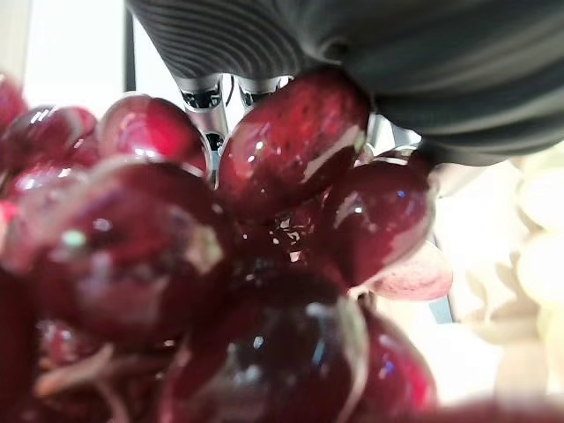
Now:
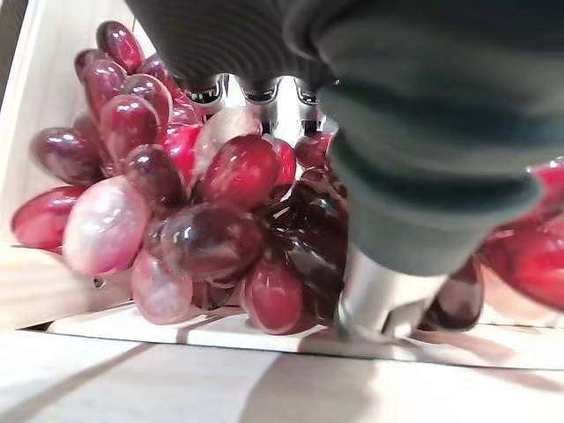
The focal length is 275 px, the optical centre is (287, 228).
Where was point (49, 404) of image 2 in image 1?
out of view
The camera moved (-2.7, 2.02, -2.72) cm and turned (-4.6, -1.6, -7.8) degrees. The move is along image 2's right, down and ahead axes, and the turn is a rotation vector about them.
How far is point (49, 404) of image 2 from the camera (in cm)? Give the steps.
Same point in image 1: out of view, so can't triangulate
Estimated depth ≈ 5.5 cm
